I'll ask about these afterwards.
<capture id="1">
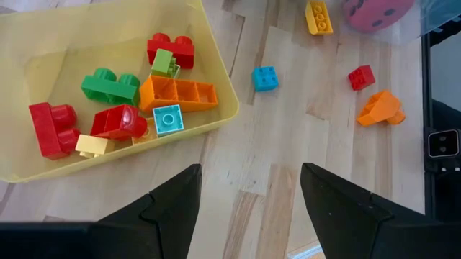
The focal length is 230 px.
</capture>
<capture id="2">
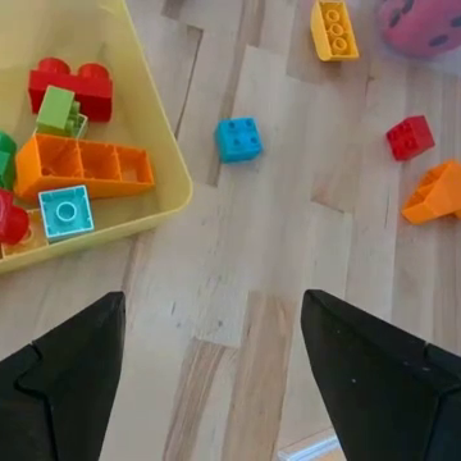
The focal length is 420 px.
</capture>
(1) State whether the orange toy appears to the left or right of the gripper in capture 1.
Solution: Right
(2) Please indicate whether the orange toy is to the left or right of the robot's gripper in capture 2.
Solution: Right
